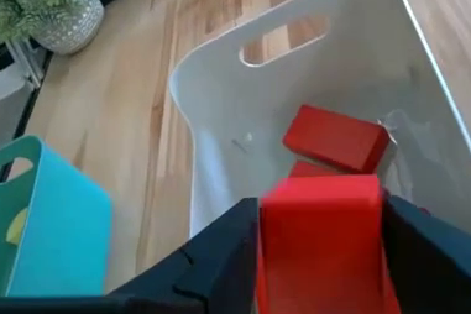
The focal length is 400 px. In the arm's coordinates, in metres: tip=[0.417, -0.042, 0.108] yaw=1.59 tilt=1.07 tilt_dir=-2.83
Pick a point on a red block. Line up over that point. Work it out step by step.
Red block: pixel (320, 245)
Where the gripper would land: (322, 213)
Error right in the image ~ 0.002 m
Error up in the image ~ -0.012 m
Image right, in the arm's axes = (cos(yaw), sin(yaw)) = (cos(1.59), sin(1.59)) = (-0.019, 1.000)
Image up, in the arm's axes = (-sin(yaw), cos(yaw)) = (-1.000, -0.019)
Move = error right * image right + error up * image up = 0.002 * (-0.019, 1.000) + (-0.012) * (-1.000, -0.019) = (0.012, 0.002) m
Goal = tip + move = (0.417, -0.042) + (0.012, 0.002) = (0.429, -0.040) m
Length of the move = sqrt(0.012**2 + 0.002**2) = 0.012 m
Lined up to begin with (within 0.02 m)? 0.012 < 0.02, so yes
